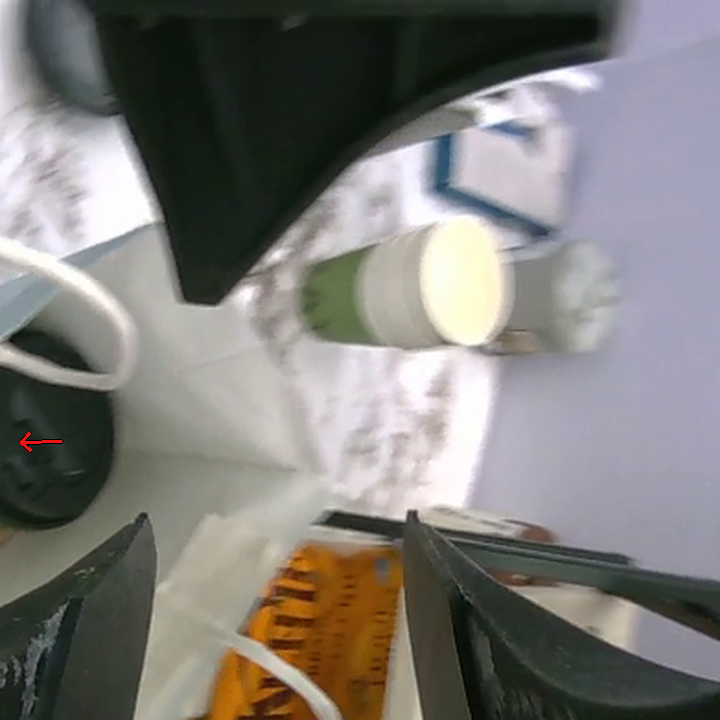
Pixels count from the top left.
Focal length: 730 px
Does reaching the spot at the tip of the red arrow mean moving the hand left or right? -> Left.
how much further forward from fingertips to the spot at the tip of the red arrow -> 11.2 cm.
